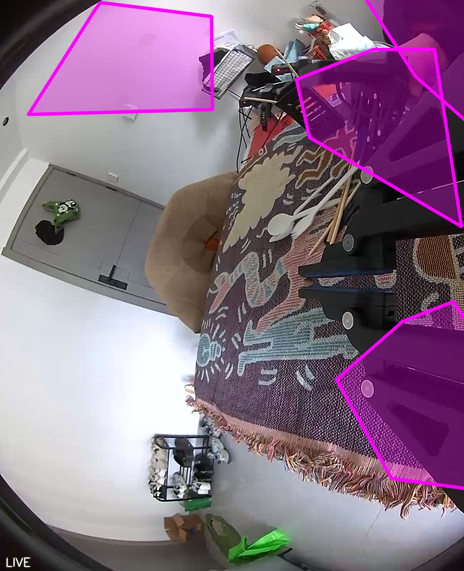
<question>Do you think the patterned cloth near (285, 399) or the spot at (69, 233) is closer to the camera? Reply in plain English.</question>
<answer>The patterned cloth near (285, 399), it seems.</answer>
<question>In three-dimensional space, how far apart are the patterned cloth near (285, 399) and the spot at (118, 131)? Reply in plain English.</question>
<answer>Close to 158.2 centimetres.</answer>
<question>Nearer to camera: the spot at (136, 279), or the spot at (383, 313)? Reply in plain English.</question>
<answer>Pretty sure it's the spot at (383, 313).</answer>
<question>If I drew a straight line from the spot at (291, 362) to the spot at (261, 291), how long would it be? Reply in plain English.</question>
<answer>14.2 centimetres</answer>
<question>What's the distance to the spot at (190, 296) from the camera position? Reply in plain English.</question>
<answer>Roughly 69.2 centimetres.</answer>
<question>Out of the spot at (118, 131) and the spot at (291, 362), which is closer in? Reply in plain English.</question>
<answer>The spot at (291, 362) is nearer.</answer>
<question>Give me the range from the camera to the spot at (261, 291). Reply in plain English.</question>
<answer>The camera is 38.0 centimetres from the spot at (261, 291).</answer>
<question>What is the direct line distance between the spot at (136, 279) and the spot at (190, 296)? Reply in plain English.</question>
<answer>Estimated: 109.8 centimetres.</answer>
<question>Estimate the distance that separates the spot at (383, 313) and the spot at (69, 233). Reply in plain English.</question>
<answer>roughly 188.3 centimetres</answer>
